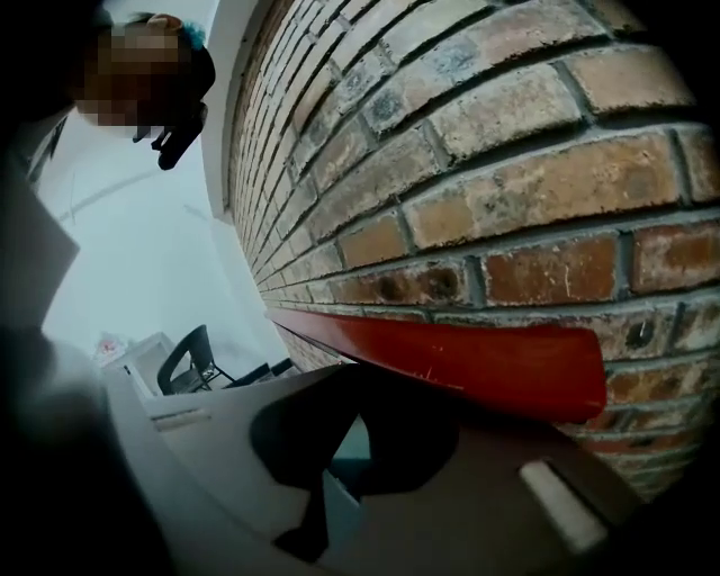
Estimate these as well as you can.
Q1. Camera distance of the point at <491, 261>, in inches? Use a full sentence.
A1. From where the picture was taken, the point at <491, 261> is about 4.6 in away.

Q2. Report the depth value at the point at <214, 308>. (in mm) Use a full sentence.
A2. The camera sees the point at <214, 308> at a depth of 1088 mm.

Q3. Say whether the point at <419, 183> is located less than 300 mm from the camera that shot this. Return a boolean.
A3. true

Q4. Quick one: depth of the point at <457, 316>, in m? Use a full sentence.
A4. The point at <457, 316> is at a depth of 0.156 m.

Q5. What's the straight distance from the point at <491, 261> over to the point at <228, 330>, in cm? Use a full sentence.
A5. The distance from the point at <491, 261> to the point at <228, 330> is 162.0 cm.

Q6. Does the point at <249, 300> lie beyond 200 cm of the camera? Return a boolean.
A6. false

